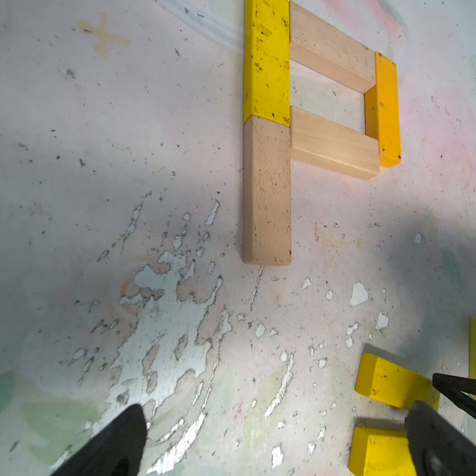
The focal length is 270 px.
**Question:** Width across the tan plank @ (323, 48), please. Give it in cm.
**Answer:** 3.7

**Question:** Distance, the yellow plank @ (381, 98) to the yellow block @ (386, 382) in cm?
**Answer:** 22.4

